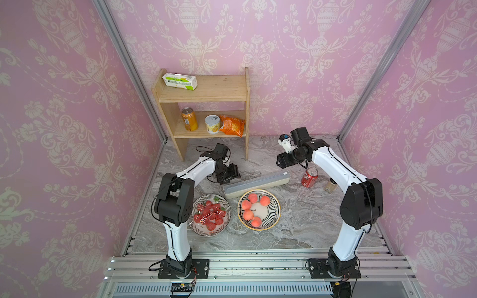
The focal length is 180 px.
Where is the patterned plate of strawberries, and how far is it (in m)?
(212, 215), 0.852 m
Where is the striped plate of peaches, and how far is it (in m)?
(259, 210), 0.906 m
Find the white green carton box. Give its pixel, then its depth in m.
(190, 82), 0.790 m
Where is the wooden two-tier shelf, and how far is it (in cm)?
(228, 88), 83.4 cm
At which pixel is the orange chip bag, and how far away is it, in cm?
(230, 126), 92.2 cm
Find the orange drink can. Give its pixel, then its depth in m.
(189, 117), 0.885 m
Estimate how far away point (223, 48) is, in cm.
83.7
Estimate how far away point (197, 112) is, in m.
1.091
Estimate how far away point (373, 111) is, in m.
0.978
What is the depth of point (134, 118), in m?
0.945
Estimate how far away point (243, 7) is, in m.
0.724
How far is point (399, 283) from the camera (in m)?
0.738
